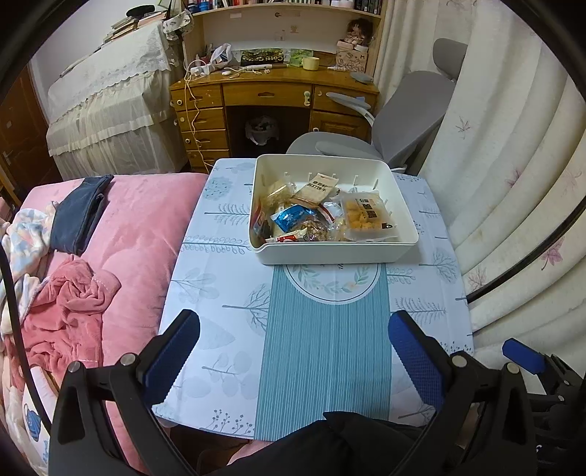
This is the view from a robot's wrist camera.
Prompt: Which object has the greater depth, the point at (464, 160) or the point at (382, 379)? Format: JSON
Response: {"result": "point at (464, 160)"}

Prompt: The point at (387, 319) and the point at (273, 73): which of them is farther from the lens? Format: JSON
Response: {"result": "point at (273, 73)"}

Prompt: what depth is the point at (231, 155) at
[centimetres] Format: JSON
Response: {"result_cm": 140.3}

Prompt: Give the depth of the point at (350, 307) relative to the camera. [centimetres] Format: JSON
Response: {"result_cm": 40.4}

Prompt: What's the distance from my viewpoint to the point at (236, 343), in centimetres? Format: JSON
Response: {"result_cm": 36.0}

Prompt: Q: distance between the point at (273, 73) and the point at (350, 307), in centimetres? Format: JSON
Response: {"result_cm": 123.4}

